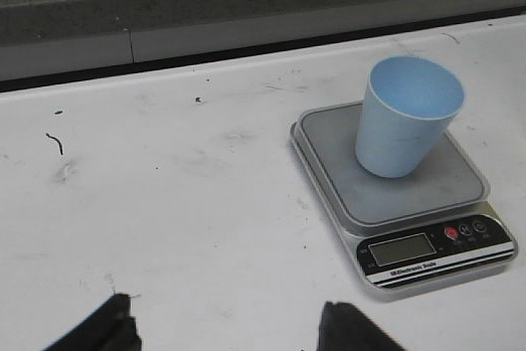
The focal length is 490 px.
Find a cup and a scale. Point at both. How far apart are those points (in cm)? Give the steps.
Cup: pixel (414, 96), depth ≈ 42.6 cm
Scale: pixel (419, 231), depth ≈ 42.7 cm
Difference in the image plane ≈ 11.7 cm
Depth difference = 42.7 - 42.6 = 0.1 cm
Distance = √(difference in the image plane² + depth difference²) = √(11.7² + 0.1²) = 11.7 cm
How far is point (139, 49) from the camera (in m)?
0.551
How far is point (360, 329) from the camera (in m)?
0.101
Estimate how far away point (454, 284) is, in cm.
42.4
